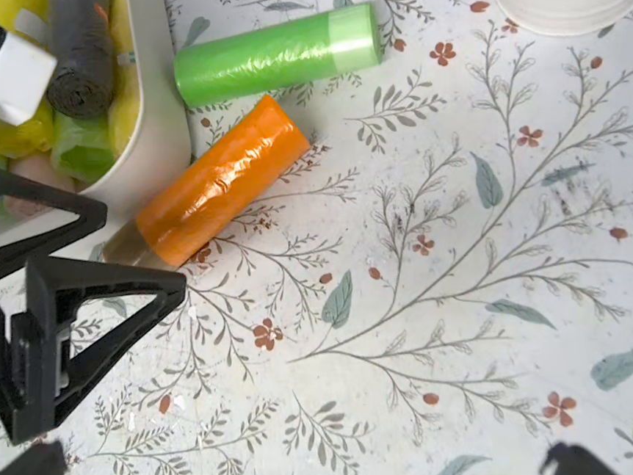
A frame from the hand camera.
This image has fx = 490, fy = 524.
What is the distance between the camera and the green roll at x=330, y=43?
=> 12.6 inches
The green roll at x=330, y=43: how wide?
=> 1.6 inches
